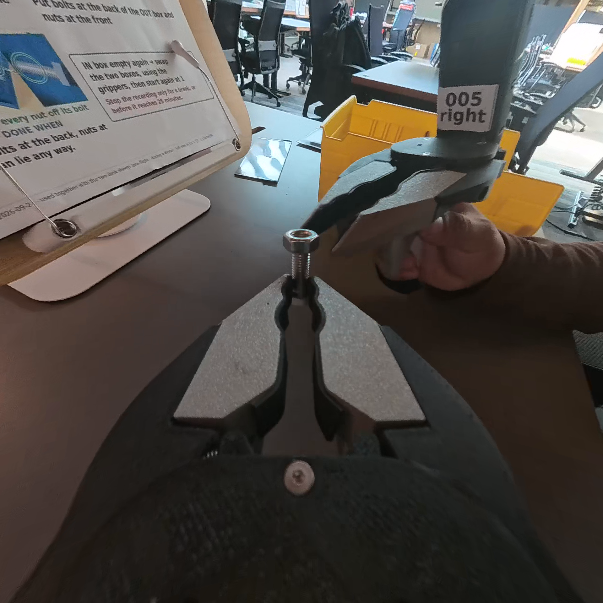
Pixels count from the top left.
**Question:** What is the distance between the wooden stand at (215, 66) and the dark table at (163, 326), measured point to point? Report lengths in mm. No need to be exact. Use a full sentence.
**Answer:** The vector from the wooden stand at (215, 66) to the dark table at (163, 326) has a length of 286 mm.

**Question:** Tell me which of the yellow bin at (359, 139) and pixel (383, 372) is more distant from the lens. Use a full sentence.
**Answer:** Of the yellow bin at (359, 139) and pixel (383, 372), the one sitting further away is the yellow bin at (359, 139).

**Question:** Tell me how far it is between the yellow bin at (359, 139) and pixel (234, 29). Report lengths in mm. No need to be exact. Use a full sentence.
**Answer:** The distance from the yellow bin at (359, 139) to pixel (234, 29) is 2889 mm.

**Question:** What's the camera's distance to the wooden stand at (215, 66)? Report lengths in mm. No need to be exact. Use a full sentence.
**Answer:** The camera sees the wooden stand at (215, 66) at a depth of 277 mm.

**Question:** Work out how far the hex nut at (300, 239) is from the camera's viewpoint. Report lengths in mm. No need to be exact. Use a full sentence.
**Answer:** The hex nut at (300, 239) has a depth from the camera of 124 mm.

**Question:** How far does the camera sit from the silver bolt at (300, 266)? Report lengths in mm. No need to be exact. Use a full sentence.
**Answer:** The estimated depth of the silver bolt at (300, 266) from the camera is 132 mm.

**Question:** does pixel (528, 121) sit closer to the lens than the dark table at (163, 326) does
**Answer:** no

